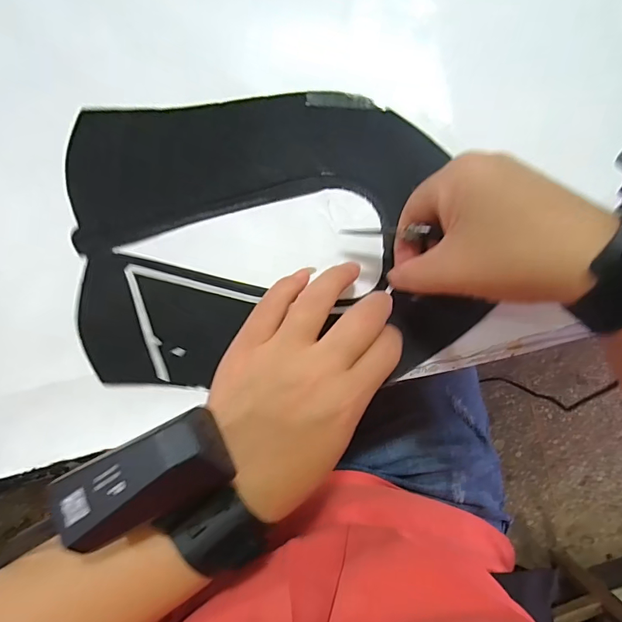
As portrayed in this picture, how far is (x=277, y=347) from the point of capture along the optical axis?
219 millimetres

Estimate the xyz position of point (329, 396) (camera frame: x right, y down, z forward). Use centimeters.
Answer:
(1.1, 4.4, 21.4)

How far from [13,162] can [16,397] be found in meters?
0.136

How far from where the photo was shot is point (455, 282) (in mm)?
228

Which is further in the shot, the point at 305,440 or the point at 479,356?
the point at 479,356

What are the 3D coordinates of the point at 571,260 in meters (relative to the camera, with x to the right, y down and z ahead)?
(0.114, -0.021, 0.182)

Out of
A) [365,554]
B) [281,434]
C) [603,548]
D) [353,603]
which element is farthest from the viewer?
[603,548]

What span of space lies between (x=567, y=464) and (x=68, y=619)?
4.114 feet

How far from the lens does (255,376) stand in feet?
0.702

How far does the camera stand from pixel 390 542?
28.2 centimetres

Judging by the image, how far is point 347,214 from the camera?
0.287 meters

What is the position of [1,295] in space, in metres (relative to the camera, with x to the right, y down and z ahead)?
(-0.177, -0.005, 0.285)

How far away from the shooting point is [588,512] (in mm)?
1062

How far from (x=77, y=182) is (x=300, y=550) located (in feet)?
0.865

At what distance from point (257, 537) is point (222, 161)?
0.693ft

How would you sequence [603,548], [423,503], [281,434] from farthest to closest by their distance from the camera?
[603,548] > [423,503] > [281,434]

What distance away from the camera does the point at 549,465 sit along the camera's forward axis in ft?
3.596

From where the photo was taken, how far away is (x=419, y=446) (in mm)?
394

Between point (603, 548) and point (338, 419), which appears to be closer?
point (338, 419)

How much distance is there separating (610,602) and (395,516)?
2.888 feet

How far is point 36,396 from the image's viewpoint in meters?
0.283

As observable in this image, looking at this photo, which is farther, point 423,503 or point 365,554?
point 423,503

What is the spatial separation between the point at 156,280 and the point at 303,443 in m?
0.139
